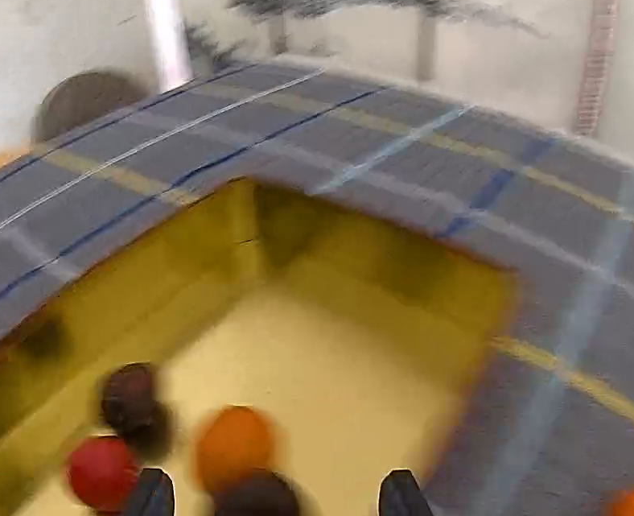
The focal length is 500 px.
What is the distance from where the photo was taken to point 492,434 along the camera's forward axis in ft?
0.675

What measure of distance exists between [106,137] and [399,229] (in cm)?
38.7

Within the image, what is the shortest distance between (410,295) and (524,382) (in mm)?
78

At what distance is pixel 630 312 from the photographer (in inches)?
10.70

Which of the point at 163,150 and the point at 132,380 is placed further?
the point at 163,150

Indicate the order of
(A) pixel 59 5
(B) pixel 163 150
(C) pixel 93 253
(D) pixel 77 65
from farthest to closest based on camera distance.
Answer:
1. (D) pixel 77 65
2. (A) pixel 59 5
3. (B) pixel 163 150
4. (C) pixel 93 253

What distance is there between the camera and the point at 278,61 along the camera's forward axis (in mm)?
701

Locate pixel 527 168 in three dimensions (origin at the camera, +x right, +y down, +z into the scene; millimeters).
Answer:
(191, -88, 422)

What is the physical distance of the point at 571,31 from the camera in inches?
28.82

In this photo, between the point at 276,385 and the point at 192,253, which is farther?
the point at 192,253

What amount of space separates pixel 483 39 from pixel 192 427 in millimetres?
1003

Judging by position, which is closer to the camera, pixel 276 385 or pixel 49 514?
pixel 49 514

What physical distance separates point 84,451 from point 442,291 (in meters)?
0.187

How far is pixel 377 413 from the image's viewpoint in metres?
0.216

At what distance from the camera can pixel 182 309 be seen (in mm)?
272

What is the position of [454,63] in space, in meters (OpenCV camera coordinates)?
(0.316, -0.457, 1.055)

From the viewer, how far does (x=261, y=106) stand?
539 mm

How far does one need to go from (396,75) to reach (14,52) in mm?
1194

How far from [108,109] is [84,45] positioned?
0.873 feet

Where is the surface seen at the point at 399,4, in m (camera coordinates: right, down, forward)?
(0.210, -0.634, 1.106)

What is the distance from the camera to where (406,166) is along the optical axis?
41.4cm

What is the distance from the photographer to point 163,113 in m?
0.543

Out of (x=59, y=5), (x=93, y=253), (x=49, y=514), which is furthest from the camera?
(x=59, y=5)
